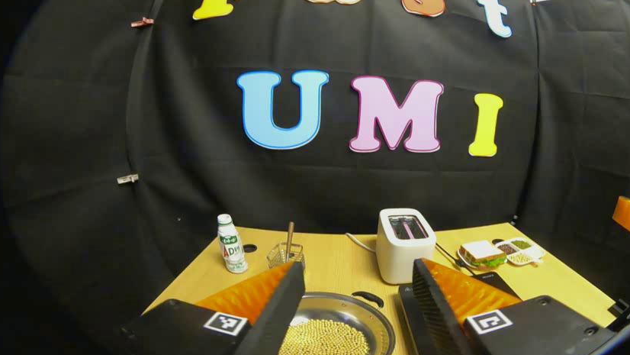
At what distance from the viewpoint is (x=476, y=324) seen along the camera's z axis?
0.06 meters

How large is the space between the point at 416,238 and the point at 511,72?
99.4 cm

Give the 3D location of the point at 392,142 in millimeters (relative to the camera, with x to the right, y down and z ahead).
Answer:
(290, -149, 891)

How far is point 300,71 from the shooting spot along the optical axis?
0.84m

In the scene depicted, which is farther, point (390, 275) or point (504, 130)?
point (504, 130)

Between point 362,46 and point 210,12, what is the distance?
0.70 meters

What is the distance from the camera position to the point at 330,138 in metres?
0.90

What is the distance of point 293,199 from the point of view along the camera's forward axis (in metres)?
0.97

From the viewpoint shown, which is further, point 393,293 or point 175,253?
point 175,253

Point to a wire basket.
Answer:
(283, 256)

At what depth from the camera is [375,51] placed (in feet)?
2.63

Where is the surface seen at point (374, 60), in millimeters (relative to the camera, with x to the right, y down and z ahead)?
(207, -495, 811)

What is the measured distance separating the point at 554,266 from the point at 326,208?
34.39 inches

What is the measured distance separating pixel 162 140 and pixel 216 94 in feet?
1.15

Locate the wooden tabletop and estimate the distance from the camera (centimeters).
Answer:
(335, 265), 69.8 centimeters

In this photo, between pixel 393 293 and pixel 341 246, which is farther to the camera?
pixel 341 246

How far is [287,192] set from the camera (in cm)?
96.3

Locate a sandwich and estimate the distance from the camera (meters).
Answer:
[481,253], 0.546 meters

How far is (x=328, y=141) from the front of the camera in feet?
2.96

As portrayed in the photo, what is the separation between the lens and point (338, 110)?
2.852ft

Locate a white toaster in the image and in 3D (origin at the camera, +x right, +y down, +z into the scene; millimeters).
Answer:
(406, 243), at (199, 177, 519)

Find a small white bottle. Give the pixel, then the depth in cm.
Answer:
[231,243], 61.5 cm
